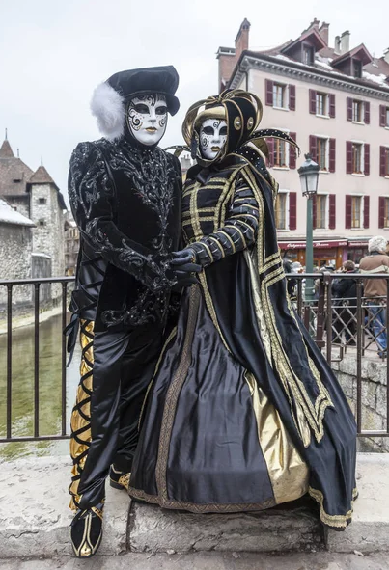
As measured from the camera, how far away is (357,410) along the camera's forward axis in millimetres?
2454

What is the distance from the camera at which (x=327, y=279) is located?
2394 mm

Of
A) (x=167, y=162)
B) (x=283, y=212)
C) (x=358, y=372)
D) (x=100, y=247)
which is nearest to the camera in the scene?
(x=100, y=247)

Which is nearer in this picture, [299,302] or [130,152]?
[130,152]

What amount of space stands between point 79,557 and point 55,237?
121ft

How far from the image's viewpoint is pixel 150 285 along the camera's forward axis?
1512 millimetres

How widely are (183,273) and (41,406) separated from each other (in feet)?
19.9

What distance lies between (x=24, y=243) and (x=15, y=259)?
3.69 feet

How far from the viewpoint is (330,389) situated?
183 cm

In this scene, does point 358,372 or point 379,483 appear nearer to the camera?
point 379,483

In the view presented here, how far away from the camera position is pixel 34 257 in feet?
94.3

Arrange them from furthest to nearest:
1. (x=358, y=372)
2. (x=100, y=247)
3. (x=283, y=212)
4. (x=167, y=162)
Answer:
(x=283, y=212), (x=358, y=372), (x=167, y=162), (x=100, y=247)

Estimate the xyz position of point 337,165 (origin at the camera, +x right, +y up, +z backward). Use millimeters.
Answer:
(6825, 5721, -20865)

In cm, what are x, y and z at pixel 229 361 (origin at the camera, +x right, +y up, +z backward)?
(14, -30, -173)

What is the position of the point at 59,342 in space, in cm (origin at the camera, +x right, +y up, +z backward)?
(-417, -179, -1345)

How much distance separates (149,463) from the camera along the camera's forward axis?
5.40 ft

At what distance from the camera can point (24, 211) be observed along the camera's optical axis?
36.0 m

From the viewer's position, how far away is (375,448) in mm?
6101

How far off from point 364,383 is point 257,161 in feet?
17.1

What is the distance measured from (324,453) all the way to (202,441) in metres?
0.45

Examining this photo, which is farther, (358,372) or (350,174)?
(350,174)

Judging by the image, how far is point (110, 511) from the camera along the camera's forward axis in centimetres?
175

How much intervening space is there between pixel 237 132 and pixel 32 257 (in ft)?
91.9
